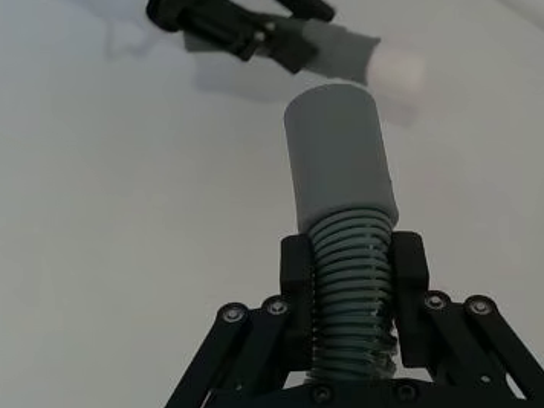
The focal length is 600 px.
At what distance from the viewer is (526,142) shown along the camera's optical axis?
1.150ft

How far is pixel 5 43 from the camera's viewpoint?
1.396 feet

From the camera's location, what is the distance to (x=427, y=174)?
334mm

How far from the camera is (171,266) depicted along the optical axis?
0.992 ft

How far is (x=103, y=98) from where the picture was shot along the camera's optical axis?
386 millimetres

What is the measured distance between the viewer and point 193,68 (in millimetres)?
403

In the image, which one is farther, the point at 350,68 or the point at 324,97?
the point at 350,68

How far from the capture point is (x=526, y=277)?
0.289 metres

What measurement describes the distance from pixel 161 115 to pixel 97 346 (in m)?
0.153

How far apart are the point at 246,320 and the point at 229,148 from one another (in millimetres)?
211

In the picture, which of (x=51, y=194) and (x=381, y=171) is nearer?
(x=381, y=171)

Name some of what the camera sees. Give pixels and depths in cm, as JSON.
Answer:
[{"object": "wider grey cuff", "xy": [336, 153], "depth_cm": 17.0}]

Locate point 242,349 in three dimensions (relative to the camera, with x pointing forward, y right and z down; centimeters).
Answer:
(14.8, -0.7, 3.5)

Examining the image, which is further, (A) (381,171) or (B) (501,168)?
(B) (501,168)

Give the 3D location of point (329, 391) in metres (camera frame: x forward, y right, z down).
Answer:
(0.122, 0.012, 0.038)

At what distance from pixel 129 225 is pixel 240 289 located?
0.240 feet

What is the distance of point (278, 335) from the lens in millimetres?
148

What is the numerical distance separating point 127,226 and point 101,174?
0.042 m
